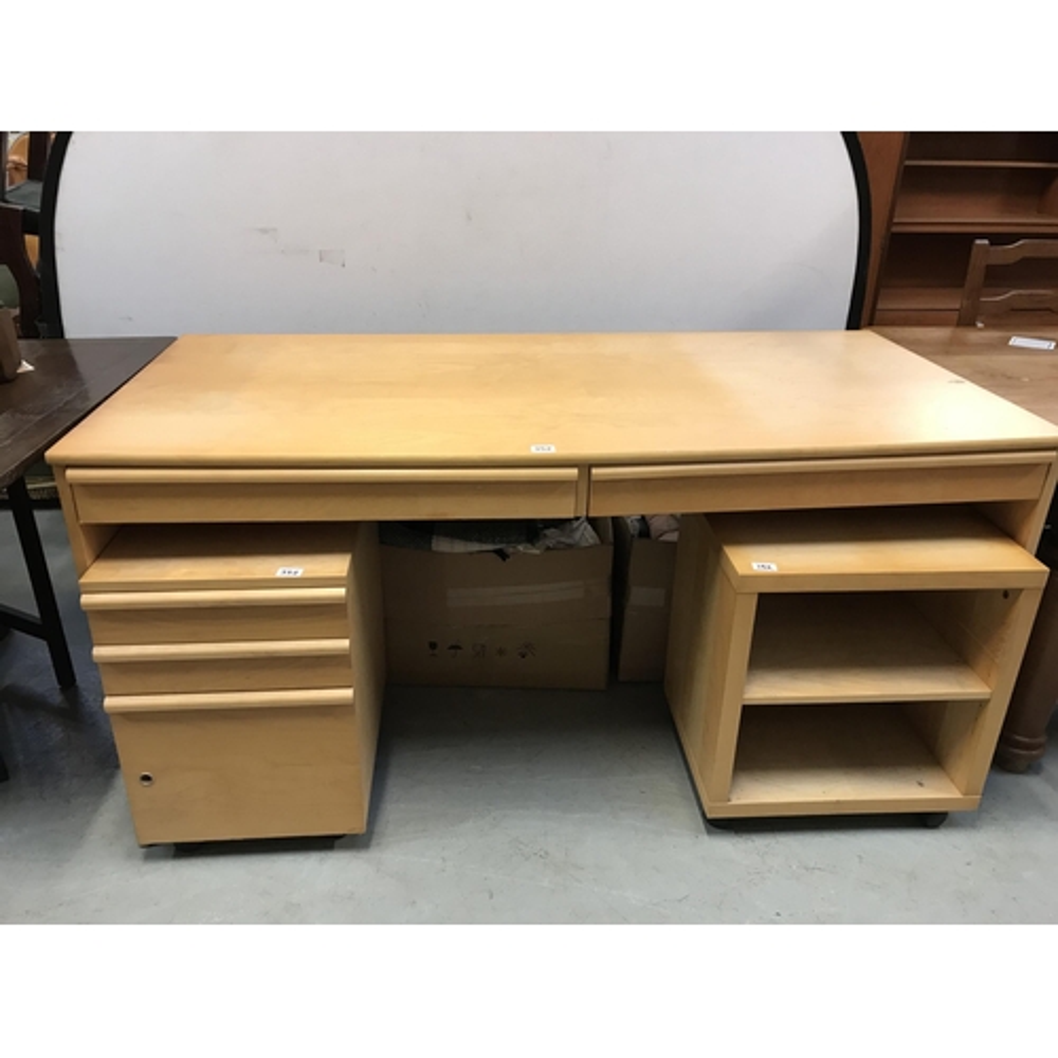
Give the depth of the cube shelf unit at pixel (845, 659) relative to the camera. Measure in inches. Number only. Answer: 80.2
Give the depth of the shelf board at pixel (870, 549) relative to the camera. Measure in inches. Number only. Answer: 75.2
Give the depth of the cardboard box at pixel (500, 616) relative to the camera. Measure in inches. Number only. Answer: 92.6
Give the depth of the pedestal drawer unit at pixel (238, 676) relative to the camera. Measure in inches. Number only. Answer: 72.9
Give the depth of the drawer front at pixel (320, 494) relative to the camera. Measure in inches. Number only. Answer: 70.6
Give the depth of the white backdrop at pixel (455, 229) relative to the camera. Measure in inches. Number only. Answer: 97.6
